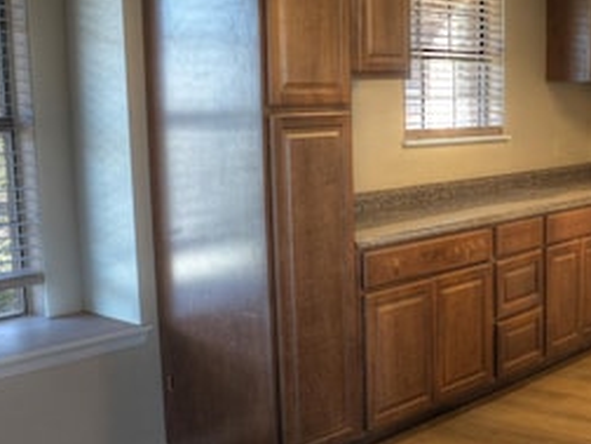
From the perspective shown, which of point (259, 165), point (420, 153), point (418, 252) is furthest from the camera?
point (420, 153)

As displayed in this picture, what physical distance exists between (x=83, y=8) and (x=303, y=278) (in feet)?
4.20

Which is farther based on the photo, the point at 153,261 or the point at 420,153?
the point at 420,153

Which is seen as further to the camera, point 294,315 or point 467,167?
point 467,167

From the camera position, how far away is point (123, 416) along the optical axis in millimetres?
3972

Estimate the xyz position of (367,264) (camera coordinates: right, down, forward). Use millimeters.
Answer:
(281, 166, 4045)

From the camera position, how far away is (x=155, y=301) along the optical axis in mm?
4053

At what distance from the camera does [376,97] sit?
484cm

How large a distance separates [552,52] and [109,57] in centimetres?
293

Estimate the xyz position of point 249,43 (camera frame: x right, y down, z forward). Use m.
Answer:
(-0.15, -0.60, 3.59)

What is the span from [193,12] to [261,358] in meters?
1.24

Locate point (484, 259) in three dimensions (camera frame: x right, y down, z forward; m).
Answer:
(0.86, 0.17, 4.63)

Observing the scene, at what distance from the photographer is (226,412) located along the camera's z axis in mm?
3879

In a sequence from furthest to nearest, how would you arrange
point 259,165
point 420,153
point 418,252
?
point 420,153 > point 418,252 > point 259,165

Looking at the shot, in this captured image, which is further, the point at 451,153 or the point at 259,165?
the point at 451,153

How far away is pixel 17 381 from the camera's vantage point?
364 centimetres

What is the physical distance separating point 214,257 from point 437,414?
1.37 metres

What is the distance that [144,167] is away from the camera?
3.97 metres

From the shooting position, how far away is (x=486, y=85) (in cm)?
555

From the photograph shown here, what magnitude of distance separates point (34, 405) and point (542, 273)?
8.34ft

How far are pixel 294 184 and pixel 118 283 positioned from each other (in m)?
0.84

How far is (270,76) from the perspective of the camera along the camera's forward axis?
142 inches

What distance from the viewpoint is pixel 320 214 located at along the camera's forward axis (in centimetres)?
381
